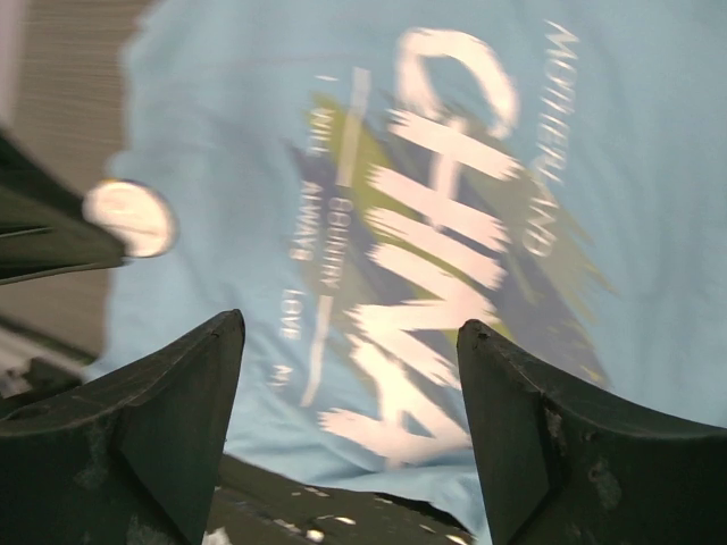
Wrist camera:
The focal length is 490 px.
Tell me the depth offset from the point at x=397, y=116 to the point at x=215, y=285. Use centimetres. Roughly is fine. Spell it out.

Seven centimetres.

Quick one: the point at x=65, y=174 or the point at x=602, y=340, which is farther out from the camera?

The point at x=65, y=174.

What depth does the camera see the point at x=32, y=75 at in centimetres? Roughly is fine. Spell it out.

Fifty-nine centimetres.

